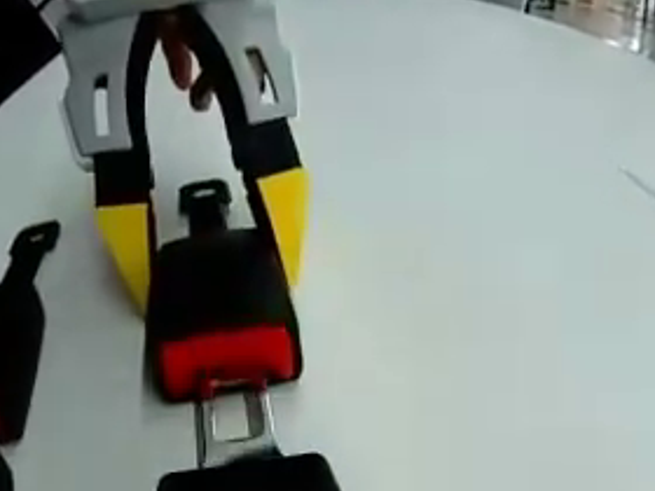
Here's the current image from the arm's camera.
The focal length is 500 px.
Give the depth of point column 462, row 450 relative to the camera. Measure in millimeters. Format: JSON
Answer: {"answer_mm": 148}
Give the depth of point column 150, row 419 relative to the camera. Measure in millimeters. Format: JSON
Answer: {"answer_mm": 154}
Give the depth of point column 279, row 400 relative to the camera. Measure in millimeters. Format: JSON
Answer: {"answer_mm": 164}
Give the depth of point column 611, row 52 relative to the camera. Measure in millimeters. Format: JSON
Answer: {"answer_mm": 860}
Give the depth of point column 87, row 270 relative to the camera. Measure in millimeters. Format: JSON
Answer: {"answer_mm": 231}
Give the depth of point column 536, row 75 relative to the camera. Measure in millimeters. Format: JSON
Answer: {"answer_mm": 581}
